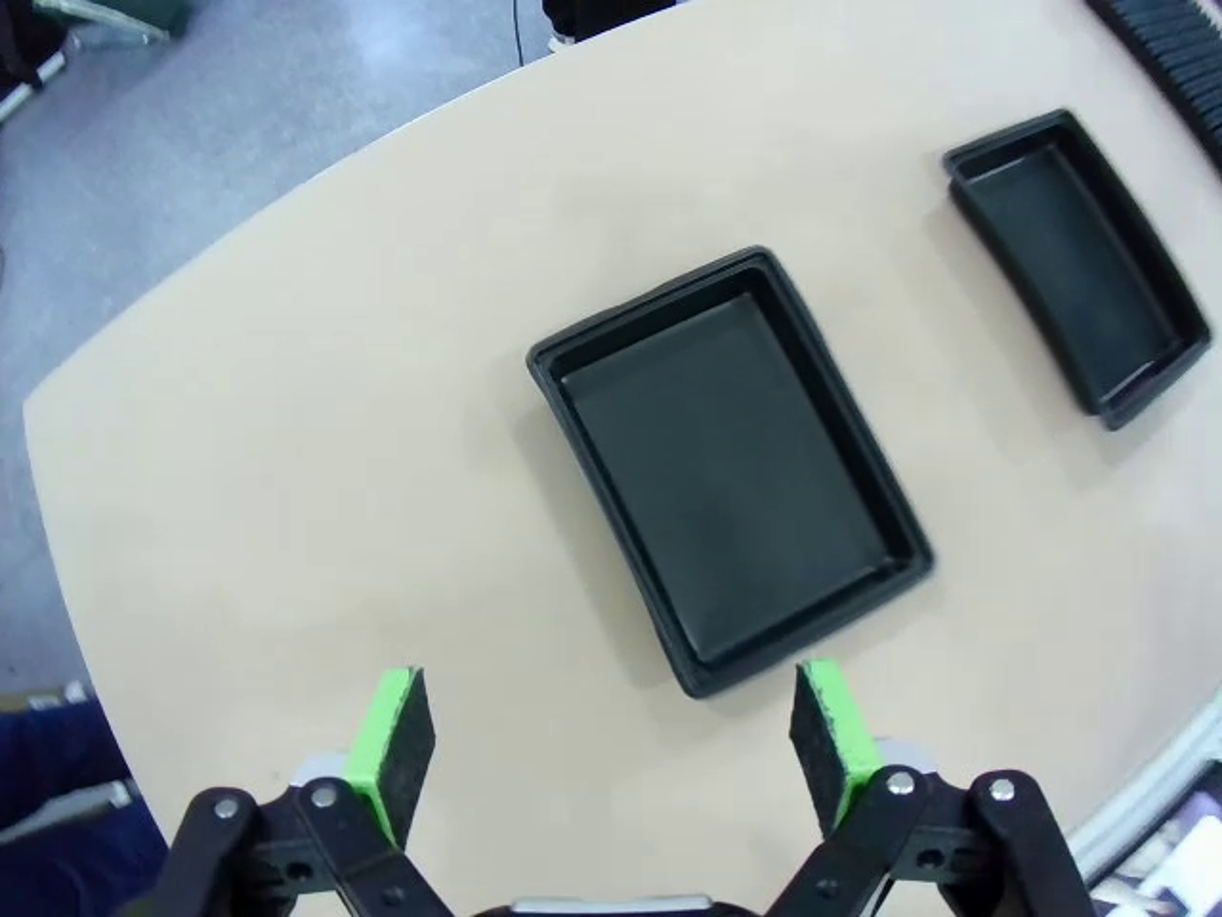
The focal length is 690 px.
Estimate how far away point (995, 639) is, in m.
0.333
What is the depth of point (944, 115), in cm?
37.7
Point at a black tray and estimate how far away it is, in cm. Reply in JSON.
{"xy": [766, 526], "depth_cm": 34.5}
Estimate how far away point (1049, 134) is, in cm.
35.7
